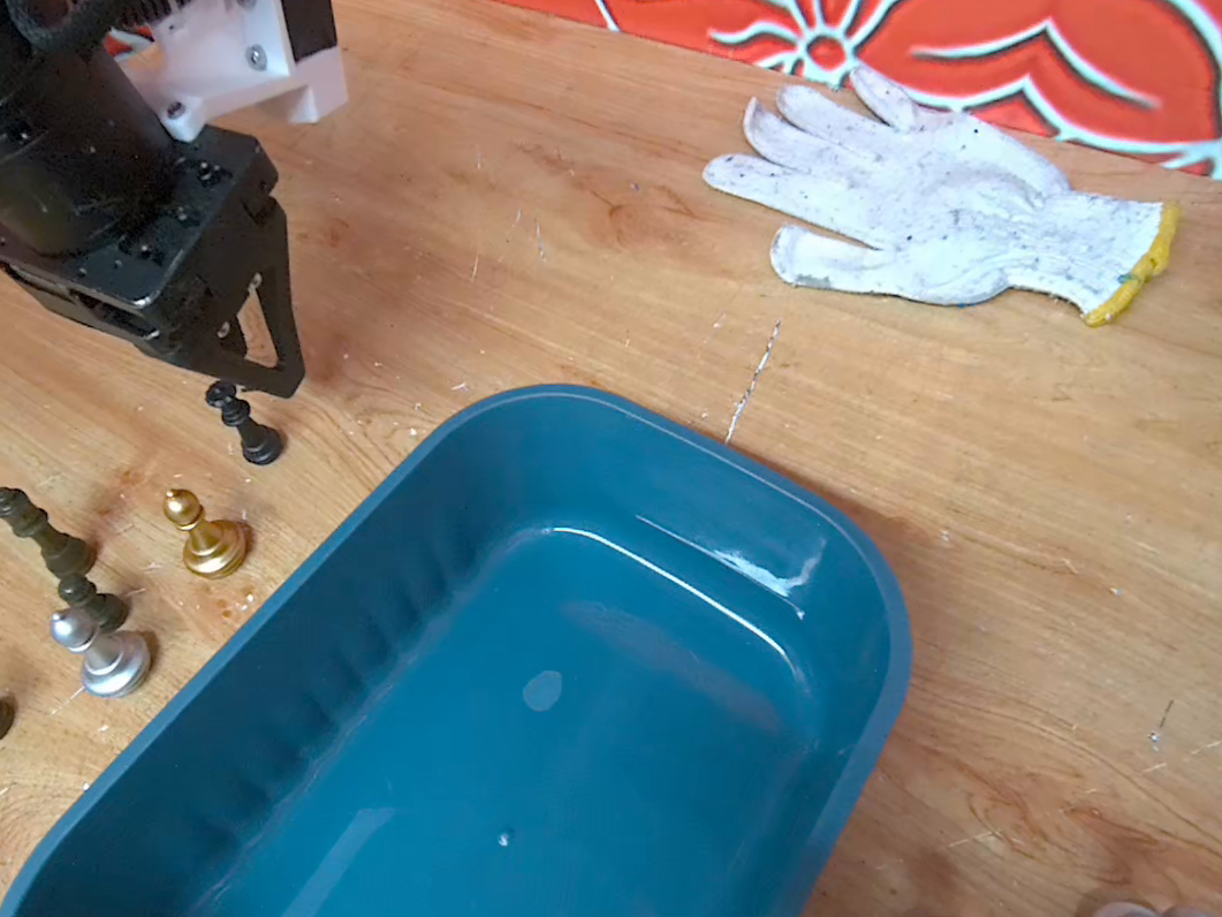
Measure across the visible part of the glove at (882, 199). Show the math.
Real span ~ 20.7 cm
Edge pixels: (748, 140), (1125, 307)
Span in the image = sqrt((1125 - 748)**2 + (307 - 140)**2) = 412 px
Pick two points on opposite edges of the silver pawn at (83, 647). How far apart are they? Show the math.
Real span ~ 3.7 cm
Edge pixels: (50, 632), (144, 676)
Span in the image = sqrt((144 - 50)**2 + (676 - 632)**2) = 104 px
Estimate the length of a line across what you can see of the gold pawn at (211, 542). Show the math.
Real span ~ 3.4 cm
Edge pixels: (168, 518), (243, 561)
Span in the image = sqrt((243 - 168)**2 + (561 - 518)**2) = 86 px
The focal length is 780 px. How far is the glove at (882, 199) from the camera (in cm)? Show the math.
Depth = focal length * real span / span in the image = 780 * 20.7 / 412 = 39.2 cm
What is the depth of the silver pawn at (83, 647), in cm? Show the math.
Depth = focal length * real span / span in the image = 780 * 3.7 / 104 = 27.8 cm
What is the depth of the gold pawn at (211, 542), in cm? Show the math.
Depth = focal length * real span / span in the image = 780 * 3.4 / 86 = 30.8 cm
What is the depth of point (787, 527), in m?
0.248
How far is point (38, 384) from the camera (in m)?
0.408
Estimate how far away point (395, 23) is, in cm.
58.4
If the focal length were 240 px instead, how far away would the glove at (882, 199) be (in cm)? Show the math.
Depth = focal length * real span / span in the image = 240 * 20.7 / 412 = 12.1 cm
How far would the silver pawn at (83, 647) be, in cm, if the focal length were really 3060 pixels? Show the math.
Depth = focal length * real span / span in the image = 3060 * 3.7 / 104 = 108.9 cm
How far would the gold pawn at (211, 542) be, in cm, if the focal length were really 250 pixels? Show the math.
Depth = focal length * real span / span in the image = 250 * 3.4 / 86 = 9.9 cm
